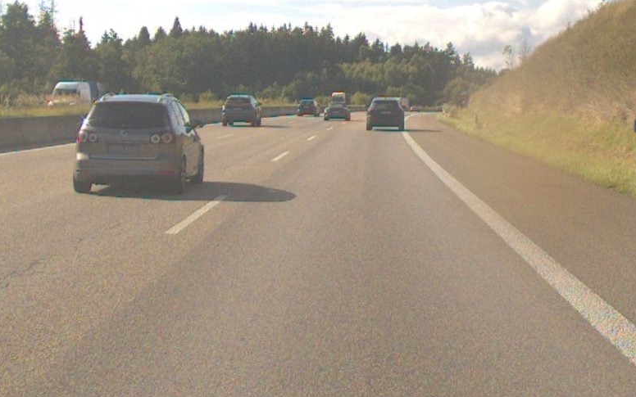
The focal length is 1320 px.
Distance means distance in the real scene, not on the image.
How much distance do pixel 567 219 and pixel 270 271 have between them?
20.5 ft

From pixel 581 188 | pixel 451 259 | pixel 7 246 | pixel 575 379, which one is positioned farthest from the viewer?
pixel 581 188

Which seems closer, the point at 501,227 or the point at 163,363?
the point at 163,363

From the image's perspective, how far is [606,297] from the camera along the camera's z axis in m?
10.4

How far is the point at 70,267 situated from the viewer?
12.2 meters

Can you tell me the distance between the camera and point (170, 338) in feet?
28.7

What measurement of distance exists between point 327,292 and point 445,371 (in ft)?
10.3

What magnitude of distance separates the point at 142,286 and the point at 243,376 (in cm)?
360

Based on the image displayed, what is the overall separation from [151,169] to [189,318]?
10139 mm

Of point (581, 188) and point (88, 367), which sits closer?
point (88, 367)

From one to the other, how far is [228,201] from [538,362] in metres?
12.2

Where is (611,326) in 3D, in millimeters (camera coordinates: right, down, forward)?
(2039, 842, 9175)

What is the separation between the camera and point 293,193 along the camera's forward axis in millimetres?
21750

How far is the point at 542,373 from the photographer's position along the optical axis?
7573 millimetres

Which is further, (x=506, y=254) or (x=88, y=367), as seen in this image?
(x=506, y=254)

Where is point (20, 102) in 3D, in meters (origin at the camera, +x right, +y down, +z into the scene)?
(-10.55, -3.26, 47.52)

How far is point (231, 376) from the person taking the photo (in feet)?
24.6

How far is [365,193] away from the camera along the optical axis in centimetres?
2149

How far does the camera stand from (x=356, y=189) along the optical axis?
2272cm

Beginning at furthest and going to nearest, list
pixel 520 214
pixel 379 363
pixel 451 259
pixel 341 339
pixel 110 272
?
pixel 520 214 > pixel 451 259 > pixel 110 272 > pixel 341 339 > pixel 379 363

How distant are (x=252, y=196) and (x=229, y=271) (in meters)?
8.85

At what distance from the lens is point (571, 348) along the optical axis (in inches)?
325

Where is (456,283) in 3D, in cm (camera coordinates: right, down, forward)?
(117, 68, 1116)
